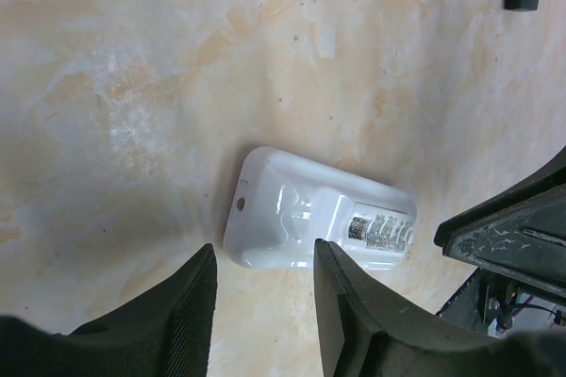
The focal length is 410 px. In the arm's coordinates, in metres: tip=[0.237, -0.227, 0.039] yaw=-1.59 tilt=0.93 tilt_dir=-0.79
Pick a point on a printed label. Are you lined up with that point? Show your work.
Printed label: pixel (379, 227)
Going straight down, the gripper lands at: (249, 243)
Error right in the image ~ 0.078 m
Error up in the image ~ -0.010 m, after correcting for the viewing angle (in raw pixels, the point is above the landing spot)
Image right, in the arm's axes = (cos(yaw), sin(yaw)) = (cos(-1.59), sin(-1.59)) = (-0.019, -1.000)
Image up, in the arm's axes = (-sin(yaw), cos(yaw)) = (1.000, -0.019)
Move = error right * image right + error up * image up = 0.078 * (-0.019, -1.000) + (-0.010) * (1.000, -0.019) = (-0.011, -0.078) m
Goal = tip + move = (0.237, -0.227) + (-0.011, -0.078) = (0.226, -0.305) m
Distance to move = sqrt((-0.011)**2 + (-0.078)**2) = 0.079 m
Lined up (within 0.02 m)? 0.079 >= 0.02, so no
